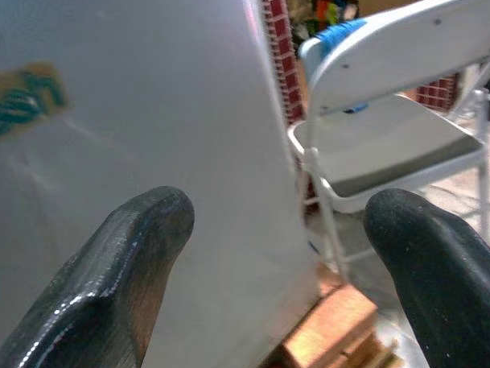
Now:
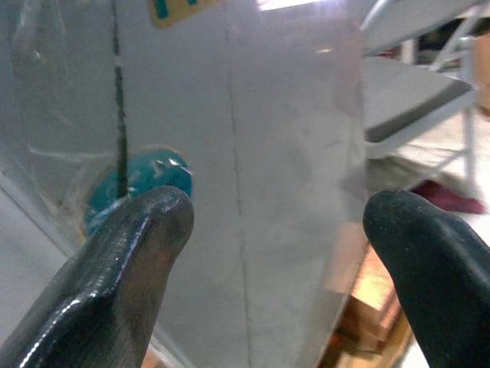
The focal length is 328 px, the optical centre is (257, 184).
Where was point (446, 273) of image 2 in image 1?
on the gripper
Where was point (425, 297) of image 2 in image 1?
on the gripper
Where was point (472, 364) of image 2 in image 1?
on the gripper
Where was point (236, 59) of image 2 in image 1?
[40, 151]
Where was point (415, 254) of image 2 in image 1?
on the gripper
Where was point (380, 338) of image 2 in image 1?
out of view
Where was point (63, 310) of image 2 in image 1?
on the gripper
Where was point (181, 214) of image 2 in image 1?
on the gripper
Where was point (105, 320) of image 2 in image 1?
on the gripper
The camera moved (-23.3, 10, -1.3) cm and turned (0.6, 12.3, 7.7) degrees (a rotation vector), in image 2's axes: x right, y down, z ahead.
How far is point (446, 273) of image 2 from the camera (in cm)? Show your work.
Same point in image 1: it moves with the camera, so can't triangulate
Depth by eye ≈ 6.6 cm
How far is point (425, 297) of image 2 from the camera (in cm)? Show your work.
Same point in image 1: it moves with the camera, so can't triangulate
Depth by eye ≈ 7.4 cm
